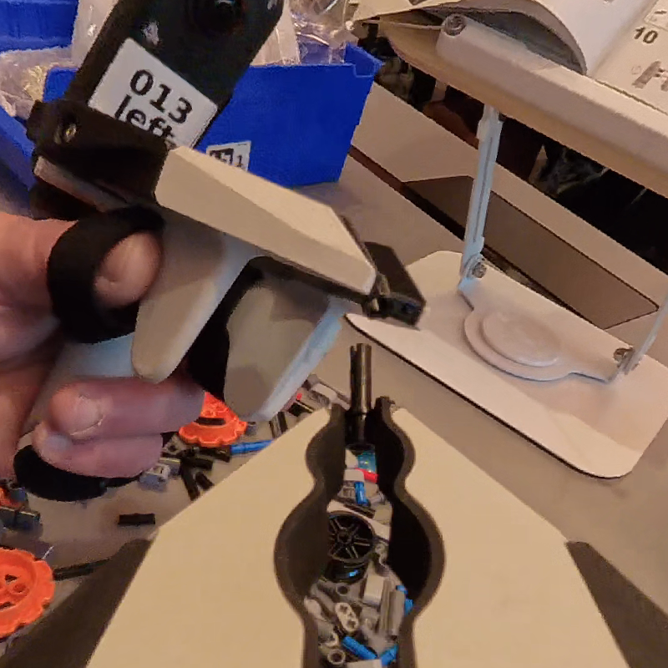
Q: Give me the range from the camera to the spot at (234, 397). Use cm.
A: 21.2
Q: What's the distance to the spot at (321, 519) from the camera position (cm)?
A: 9.9
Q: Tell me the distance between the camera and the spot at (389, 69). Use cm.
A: 333.2
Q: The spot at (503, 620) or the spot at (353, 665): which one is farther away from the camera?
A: spot at (353, 665)
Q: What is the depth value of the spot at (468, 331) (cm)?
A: 48.6
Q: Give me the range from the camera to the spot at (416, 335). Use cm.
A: 47.6
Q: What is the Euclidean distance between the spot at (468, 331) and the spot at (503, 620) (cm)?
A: 42.0
